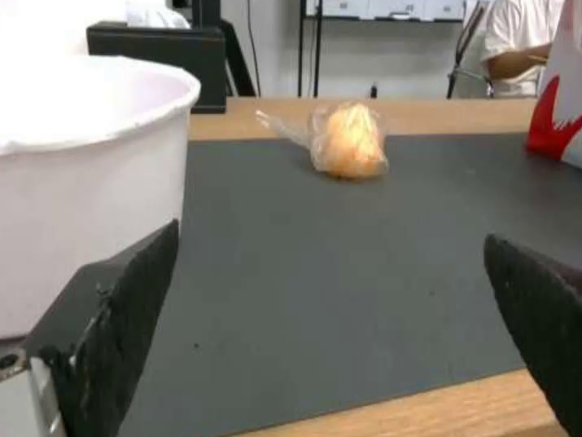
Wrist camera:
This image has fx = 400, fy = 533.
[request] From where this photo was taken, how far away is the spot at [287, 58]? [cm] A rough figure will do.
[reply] It's roughly 297 centimeters from the lens.
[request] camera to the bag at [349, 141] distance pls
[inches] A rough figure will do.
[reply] Around 17 inches.
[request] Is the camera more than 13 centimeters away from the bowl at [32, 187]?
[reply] Yes.
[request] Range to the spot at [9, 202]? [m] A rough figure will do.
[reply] Looks like 0.20 meters.
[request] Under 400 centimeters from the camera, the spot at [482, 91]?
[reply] Yes.
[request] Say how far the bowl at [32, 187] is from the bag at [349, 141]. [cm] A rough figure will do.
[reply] My estimate is 31 centimeters.
